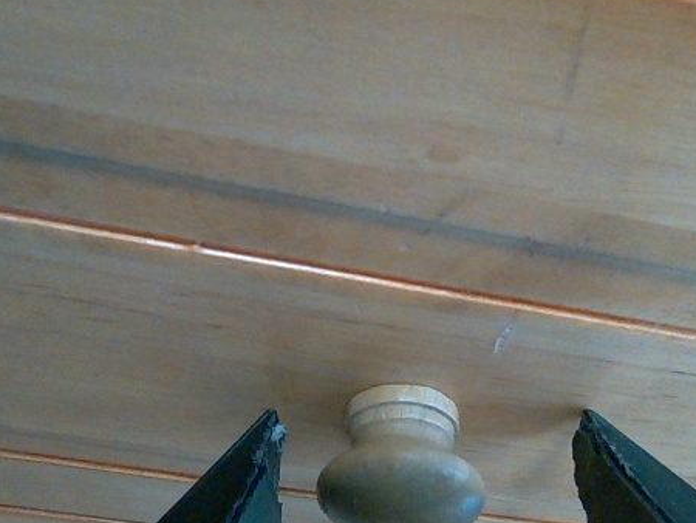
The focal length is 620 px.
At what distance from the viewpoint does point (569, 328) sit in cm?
8.2

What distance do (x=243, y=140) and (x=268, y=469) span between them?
49mm

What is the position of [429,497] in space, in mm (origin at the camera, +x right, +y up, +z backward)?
(11, -33, -84)

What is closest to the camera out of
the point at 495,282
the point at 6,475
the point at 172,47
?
the point at 172,47

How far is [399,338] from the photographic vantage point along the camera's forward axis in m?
0.086

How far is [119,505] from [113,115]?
4.31 inches

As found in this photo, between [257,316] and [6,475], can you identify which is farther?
[6,475]

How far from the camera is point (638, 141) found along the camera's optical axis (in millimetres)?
60

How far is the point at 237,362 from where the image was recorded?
0.093 metres

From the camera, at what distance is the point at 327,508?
90 millimetres

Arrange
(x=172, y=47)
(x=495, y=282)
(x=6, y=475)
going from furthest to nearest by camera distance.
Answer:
(x=6, y=475) > (x=495, y=282) > (x=172, y=47)

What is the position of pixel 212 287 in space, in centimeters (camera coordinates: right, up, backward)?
(-1.7, -0.3, -8.0)

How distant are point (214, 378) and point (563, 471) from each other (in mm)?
67

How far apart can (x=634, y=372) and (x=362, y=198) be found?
5.1 cm

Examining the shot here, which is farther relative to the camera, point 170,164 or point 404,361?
point 404,361

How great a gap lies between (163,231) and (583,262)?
5.0cm

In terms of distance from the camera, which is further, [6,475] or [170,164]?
[6,475]

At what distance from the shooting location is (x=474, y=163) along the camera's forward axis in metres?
0.064

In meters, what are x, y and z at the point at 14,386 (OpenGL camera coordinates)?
(-0.055, -0.021, -0.102)

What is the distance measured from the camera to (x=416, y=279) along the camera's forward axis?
0.078 meters

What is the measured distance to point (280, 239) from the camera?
0.243 ft

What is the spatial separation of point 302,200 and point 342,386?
0.038 meters

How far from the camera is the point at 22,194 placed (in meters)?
0.071
